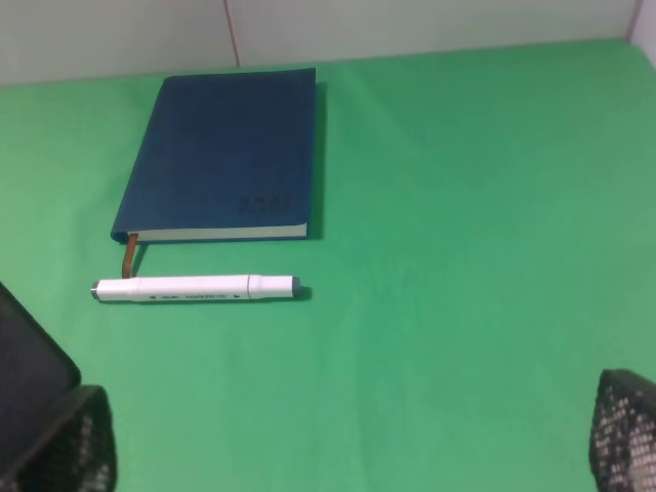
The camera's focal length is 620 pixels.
Q: Please report the distance between the lens and point (211, 290). Tell me briefly.
A: 44.3 centimeters, roughly.
Q: whether point (94, 216) is farther from the viewer than point (305, 400)
Yes or no?
A: yes
Q: distance from camera to point (633, 234)? Answer in a sentence.
A: Its depth is about 47.2 centimeters.
Q: Give me the range from the camera to point (203, 465). Tell me briefly.
A: About 37.4 centimeters from the camera.
Q: Depth of point (452, 472) from the viewer? Tell me briefly.
A: Maybe 36.0 centimeters.
Q: Estimate depth: point (543, 440). Tell me briefly.
A: Around 36.9 centimeters.
